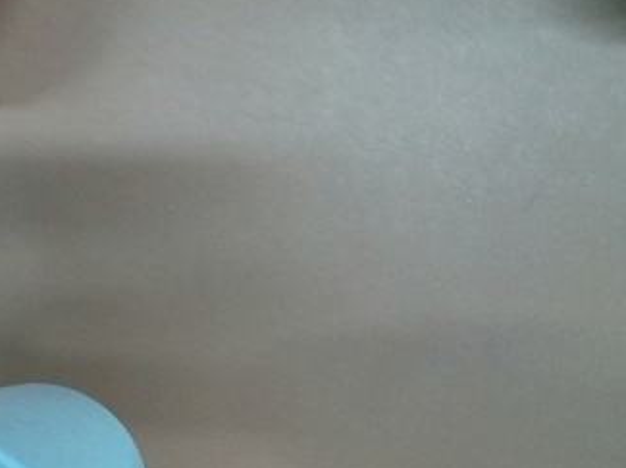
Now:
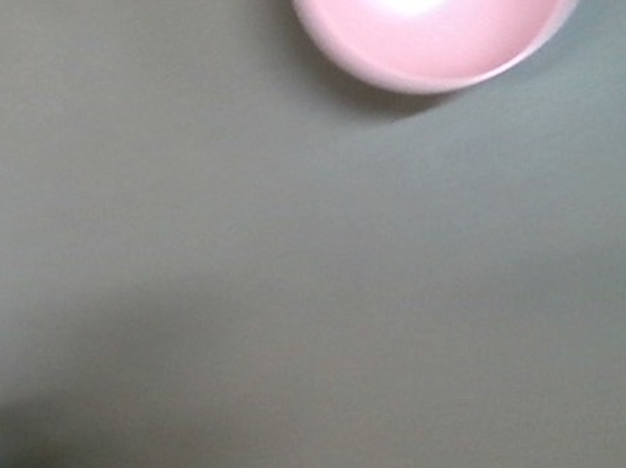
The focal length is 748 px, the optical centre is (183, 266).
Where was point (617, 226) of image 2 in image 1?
[54, 334]
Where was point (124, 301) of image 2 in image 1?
out of view
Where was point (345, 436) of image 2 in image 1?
out of view
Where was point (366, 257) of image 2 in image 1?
out of view
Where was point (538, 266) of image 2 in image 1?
out of view
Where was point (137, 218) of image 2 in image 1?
out of view
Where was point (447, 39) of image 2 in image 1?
out of view
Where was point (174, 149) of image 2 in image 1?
out of view
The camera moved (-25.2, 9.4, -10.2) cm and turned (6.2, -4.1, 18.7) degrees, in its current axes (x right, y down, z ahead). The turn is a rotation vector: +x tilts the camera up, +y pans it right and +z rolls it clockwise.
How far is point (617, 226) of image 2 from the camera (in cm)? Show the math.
Match in image 1: (54, 334)
Lens distortion: small
With the camera's turn undone = (54, 334) rotated by (-6.2, 4.1, -18.7) degrees = (148, 444)
Disparity in x = 148 - 617 = -469 px
Pixels from centre = 148 - 183 = -35 px
Depth = (focal length * move right - pixels from centre * move ahead) / disparity = (748 * (-25.2) - (-35) * (-10.2)) / (-469) = (-18849.6 - 357) / (-469) = -19206.6 / (-469) = 41.0 cm
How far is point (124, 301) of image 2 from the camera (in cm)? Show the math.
Match in image 1: out of view, so can't triangulate
Depth ≈ 43.6 cm
